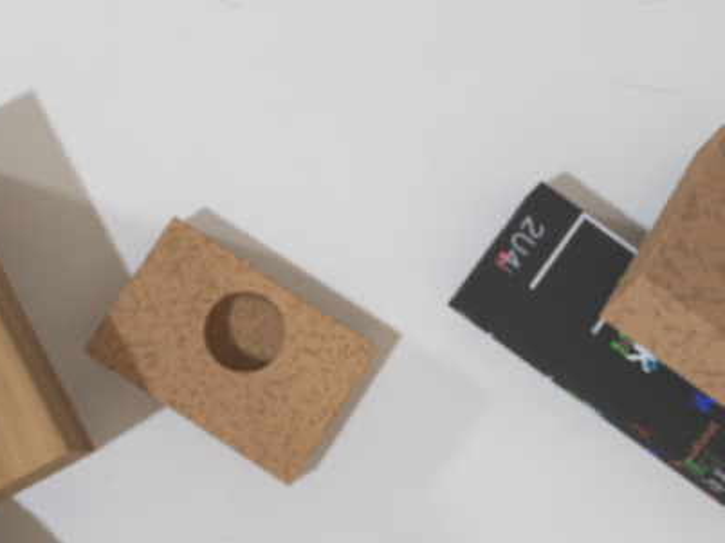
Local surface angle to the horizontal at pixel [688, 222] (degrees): 31
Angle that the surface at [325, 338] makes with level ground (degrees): 0
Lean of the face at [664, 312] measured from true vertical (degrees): 30
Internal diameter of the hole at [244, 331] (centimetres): 2
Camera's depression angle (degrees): 82
